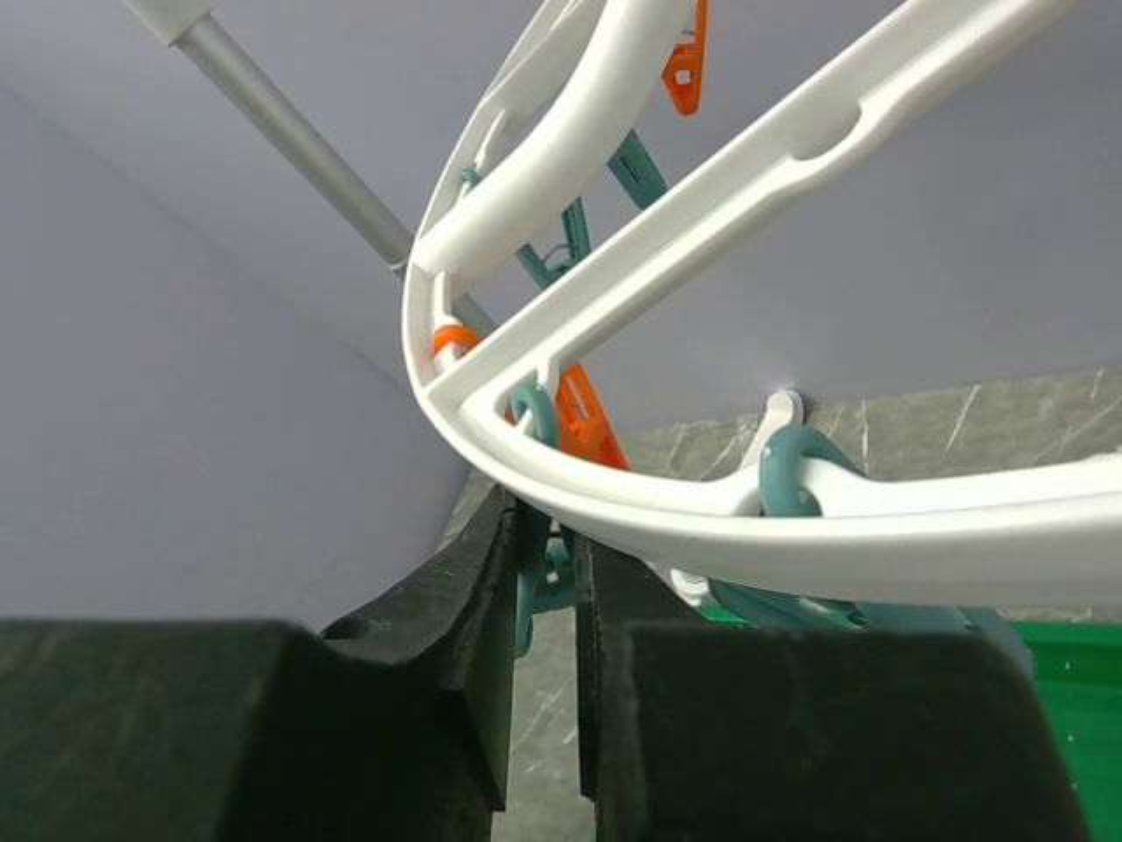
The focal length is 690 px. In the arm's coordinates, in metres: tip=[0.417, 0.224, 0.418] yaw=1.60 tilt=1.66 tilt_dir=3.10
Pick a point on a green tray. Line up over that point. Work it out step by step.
Green tray: at (1077, 656)
Where the gripper would land: (549, 502)
Error right in the image ~ 0.075 m
Error up in the image ~ 0.090 m (measured parallel to the ground, though from here the point appears below the landing spot)
Image right, in the arm's axes = (cos(yaw), sin(yaw)) = (cos(1.60), sin(1.60)) = (-0.029, 1.000)
Image up, in the arm's axes = (-sin(yaw), cos(yaw)) = (-1.000, -0.029)
Move = error right * image right + error up * image up = 0.075 * (-0.029, 1.000) + 0.090 * (-1.000, -0.029) = (-0.092, 0.072) m
Goal = tip + move = (0.417, 0.224) + (-0.092, 0.072) = (0.325, 0.296) m
Distance to move = sqrt((-0.092)**2 + 0.072**2) = 0.117 m
Lined up before the move (within 0.02 m)? 0.117 >= 0.02, so no
